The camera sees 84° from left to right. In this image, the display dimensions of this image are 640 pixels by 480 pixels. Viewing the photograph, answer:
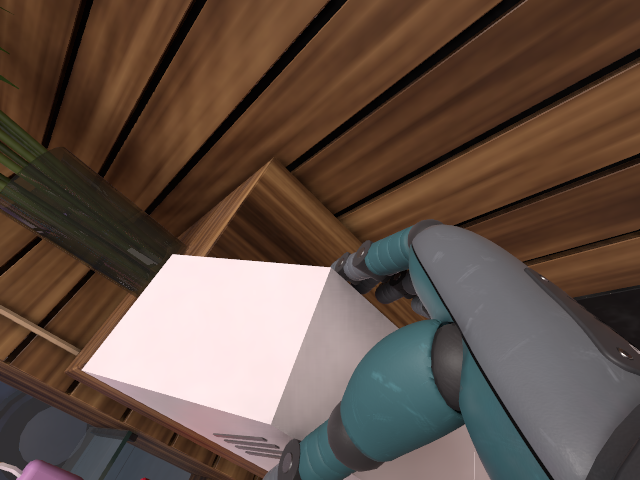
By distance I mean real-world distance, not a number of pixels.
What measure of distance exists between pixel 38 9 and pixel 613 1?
2.093 feet

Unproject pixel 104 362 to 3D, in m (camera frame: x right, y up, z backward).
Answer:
(-0.115, -0.065, -0.191)

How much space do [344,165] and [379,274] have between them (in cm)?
33.8

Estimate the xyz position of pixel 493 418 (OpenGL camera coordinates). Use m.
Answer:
(0.035, -0.036, -0.073)

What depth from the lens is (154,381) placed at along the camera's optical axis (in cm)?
17.5

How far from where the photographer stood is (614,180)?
393 millimetres

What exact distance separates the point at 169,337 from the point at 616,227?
50.4cm

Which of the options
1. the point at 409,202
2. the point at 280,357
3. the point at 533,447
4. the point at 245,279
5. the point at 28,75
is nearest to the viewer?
the point at 533,447

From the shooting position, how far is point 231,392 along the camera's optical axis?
0.160 metres

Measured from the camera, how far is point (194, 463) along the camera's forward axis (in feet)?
2.565

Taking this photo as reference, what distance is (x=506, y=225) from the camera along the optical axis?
478mm

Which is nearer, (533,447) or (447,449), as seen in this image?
(533,447)

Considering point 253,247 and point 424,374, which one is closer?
point 424,374

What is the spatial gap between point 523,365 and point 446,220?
0.454 m

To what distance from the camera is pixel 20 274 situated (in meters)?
0.624

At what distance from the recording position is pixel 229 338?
0.597 ft

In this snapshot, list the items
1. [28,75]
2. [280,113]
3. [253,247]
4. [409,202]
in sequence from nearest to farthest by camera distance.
[253,247], [280,113], [409,202], [28,75]

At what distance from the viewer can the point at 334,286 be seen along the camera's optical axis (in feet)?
0.646

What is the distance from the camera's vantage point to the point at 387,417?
0.097 m

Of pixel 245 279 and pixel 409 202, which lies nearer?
pixel 245 279

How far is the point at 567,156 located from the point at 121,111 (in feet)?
1.981

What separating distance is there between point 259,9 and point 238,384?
0.381 metres

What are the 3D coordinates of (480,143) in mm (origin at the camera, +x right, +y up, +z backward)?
(186, 112, -416)
